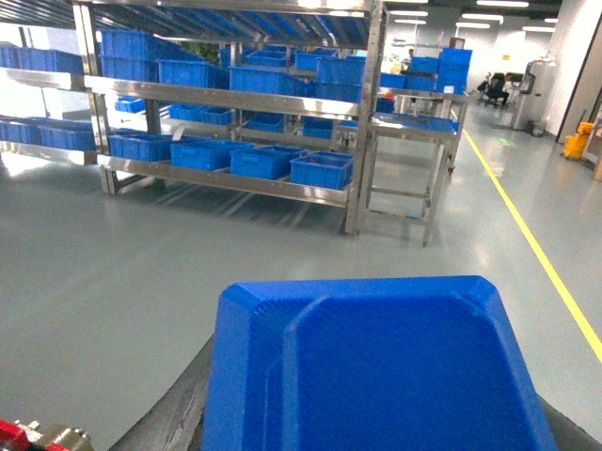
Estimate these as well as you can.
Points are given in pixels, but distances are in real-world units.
**How far is the point at column 99, row 134 to the point at column 411, row 296? A rough figure will do.**
Roughly 3226mm.

**Distance from camera to the point at column 422, row 291: does it exceed 35mm?**
Yes.

**Straight-line distance, the point at column 422, row 291 to the point at column 401, row 344? A rough figure will do.**
10mm or so.

**distance from the point at column 346, row 305 to the point at column 482, row 350? A rough figure will do.**
About 23mm.

**Can you see whether the point at column 401, row 344 or the point at column 99, row 134 is farther from the camera?**
Farther: the point at column 99, row 134

**does the point at column 482, row 350 sit further than 40mm away from the lens**
Yes.

**Given 30mm, is the point at column 500, row 309 nearer the camera than that?**
No.

